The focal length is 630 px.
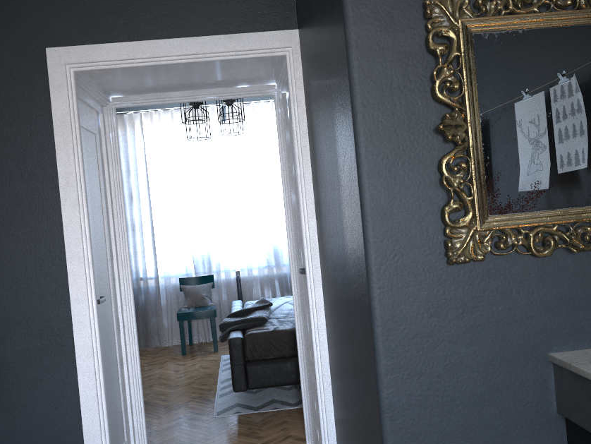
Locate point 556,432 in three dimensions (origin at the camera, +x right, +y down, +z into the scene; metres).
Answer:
(0.76, 0.61, 1.84)

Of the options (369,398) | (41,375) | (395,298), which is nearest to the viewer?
(395,298)

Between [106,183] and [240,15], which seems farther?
[106,183]

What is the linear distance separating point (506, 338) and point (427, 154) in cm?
58

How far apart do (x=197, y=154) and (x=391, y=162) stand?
5.75 m

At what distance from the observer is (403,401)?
180cm

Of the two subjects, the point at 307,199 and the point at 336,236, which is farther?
the point at 307,199

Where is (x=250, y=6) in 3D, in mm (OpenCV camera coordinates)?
(-210, -995, 2876)

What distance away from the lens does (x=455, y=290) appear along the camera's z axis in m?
1.81

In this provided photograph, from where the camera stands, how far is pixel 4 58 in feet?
9.12

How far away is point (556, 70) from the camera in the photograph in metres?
1.80

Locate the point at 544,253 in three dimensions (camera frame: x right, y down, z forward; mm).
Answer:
(705, 90, 1791)

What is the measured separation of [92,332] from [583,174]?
2.10 m

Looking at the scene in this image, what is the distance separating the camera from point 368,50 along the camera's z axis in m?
1.78

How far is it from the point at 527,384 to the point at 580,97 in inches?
33.0

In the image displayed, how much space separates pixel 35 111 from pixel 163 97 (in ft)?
3.46

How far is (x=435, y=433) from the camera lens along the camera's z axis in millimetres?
1804

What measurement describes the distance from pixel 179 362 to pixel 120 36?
432 cm

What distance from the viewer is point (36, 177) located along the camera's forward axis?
2.80 m

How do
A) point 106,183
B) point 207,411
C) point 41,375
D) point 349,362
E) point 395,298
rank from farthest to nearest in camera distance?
1. point 207,411
2. point 106,183
3. point 41,375
4. point 349,362
5. point 395,298

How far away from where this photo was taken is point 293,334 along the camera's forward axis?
4.76m

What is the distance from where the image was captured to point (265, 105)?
24.4 feet

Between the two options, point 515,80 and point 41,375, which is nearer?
point 515,80
